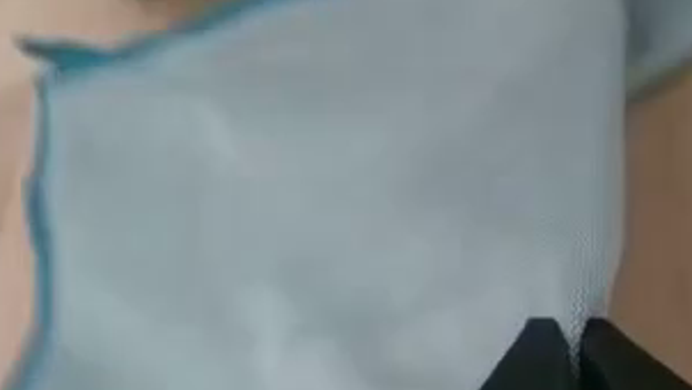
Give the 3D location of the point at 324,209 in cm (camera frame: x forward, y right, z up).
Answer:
(20.5, -0.5, -0.4)

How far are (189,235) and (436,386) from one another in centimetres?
9.7

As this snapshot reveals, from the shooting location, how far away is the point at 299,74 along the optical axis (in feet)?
0.752

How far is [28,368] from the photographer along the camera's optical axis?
24.7cm

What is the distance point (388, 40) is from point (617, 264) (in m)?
0.096

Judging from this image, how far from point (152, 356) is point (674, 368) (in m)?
0.143

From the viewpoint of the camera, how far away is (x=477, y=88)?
19.1 centimetres

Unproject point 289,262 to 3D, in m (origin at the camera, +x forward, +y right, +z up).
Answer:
(0.205, -0.014, -0.018)

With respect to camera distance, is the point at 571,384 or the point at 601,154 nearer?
the point at 571,384

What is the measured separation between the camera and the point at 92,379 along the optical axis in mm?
229

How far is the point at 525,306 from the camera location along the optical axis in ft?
0.526

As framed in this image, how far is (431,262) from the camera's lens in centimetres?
17.9

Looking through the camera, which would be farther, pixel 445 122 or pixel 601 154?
pixel 445 122

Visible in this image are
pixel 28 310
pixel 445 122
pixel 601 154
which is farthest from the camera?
pixel 28 310

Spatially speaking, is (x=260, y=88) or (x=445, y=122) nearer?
(x=445, y=122)

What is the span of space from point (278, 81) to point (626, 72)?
105 mm

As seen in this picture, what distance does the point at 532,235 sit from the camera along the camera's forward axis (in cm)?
16.6

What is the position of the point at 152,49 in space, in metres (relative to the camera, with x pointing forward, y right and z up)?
(0.271, -0.063, 0.049)

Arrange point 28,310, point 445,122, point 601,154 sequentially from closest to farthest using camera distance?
point 601,154, point 445,122, point 28,310

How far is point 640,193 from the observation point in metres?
0.166

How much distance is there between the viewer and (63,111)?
28.5 cm

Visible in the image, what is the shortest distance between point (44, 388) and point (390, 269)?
118 millimetres
